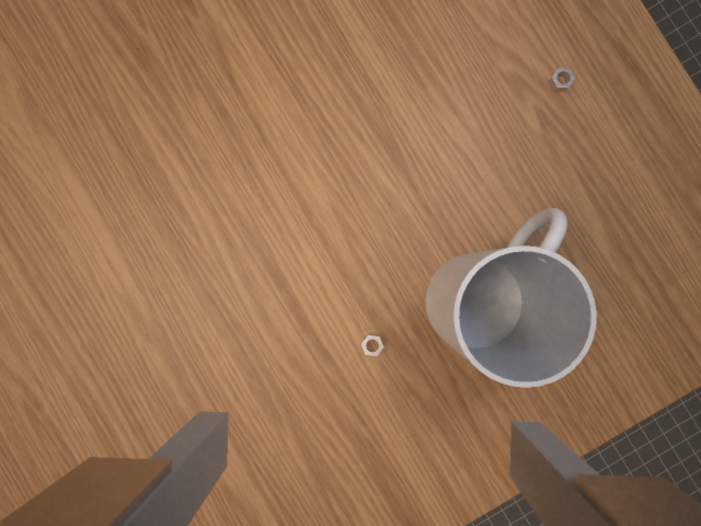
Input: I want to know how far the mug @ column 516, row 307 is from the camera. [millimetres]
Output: 350 mm or so.
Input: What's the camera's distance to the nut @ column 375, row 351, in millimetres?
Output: Approximately 350 mm.
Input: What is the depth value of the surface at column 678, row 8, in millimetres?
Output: Depth: 1199 mm.
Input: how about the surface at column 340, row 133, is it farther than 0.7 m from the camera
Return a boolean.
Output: False
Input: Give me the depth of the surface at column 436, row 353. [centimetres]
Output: Depth: 36 cm.
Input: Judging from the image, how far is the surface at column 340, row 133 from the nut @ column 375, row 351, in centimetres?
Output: Roughly 18 cm.
